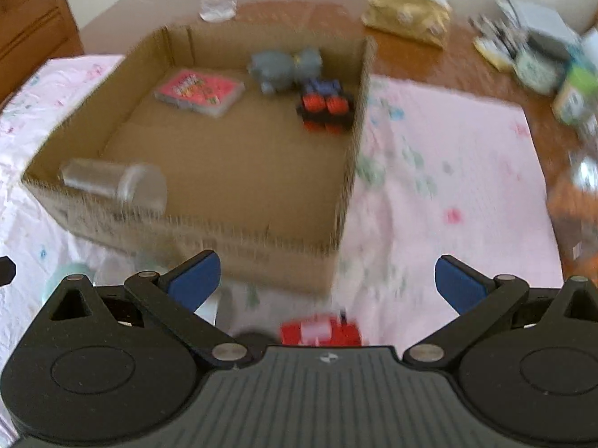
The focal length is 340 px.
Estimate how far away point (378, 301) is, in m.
0.225
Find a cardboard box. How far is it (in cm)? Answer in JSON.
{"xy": [259, 189], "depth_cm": 26.3}
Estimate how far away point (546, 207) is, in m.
0.283
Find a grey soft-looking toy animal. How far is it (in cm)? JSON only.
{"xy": [276, 69], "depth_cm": 30.8}
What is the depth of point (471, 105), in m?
0.372
